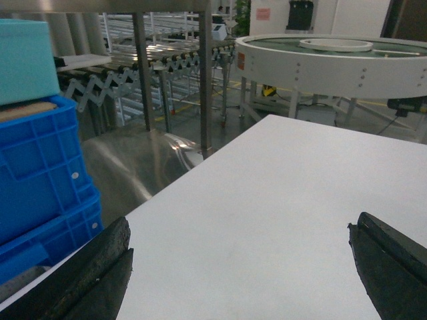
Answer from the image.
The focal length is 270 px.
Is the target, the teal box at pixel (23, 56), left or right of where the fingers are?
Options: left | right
left
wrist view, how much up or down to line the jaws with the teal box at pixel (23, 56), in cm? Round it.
up 1 centimetre
